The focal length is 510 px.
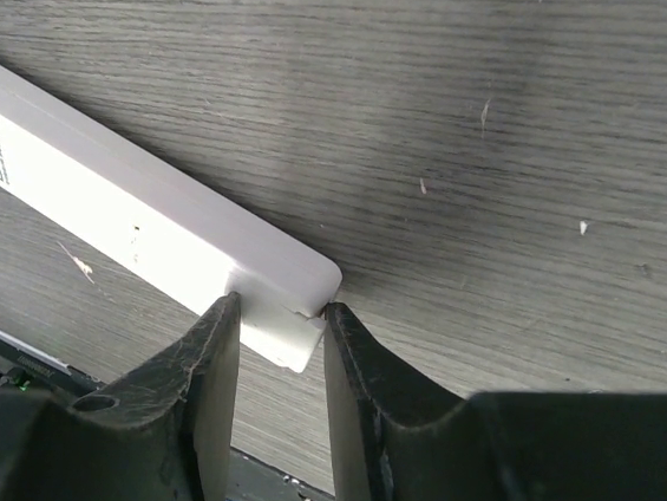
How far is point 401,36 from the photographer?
0.104m

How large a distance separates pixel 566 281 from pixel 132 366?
0.707 feet

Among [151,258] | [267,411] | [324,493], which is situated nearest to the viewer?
[151,258]

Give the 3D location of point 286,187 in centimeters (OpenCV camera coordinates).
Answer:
(-1.3, -1.7, 14.1)

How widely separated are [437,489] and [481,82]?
0.081m

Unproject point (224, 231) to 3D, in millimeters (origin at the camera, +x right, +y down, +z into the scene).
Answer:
(-31, -5, 141)

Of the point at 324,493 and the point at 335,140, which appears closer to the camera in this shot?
the point at 335,140

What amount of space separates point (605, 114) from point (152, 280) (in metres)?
0.129

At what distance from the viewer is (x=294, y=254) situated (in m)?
0.142

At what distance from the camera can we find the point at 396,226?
0.133 meters

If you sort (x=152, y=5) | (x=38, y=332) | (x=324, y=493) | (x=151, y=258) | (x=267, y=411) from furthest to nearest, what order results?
(x=38, y=332) > (x=324, y=493) > (x=267, y=411) > (x=151, y=258) > (x=152, y=5)

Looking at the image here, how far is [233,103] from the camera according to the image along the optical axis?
132 millimetres

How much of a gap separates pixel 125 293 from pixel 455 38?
0.174 meters

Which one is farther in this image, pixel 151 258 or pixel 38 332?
pixel 38 332

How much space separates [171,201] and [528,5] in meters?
0.099

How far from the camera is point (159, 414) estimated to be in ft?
0.204

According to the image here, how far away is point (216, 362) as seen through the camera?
0.096 m

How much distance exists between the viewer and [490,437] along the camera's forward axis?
35 millimetres

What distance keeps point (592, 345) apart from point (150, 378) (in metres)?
0.103

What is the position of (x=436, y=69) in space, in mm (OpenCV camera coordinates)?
(20, -37, 105)

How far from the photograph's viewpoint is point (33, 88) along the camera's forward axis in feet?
0.507

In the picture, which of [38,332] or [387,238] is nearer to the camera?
[387,238]

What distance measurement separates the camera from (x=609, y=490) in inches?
1.26
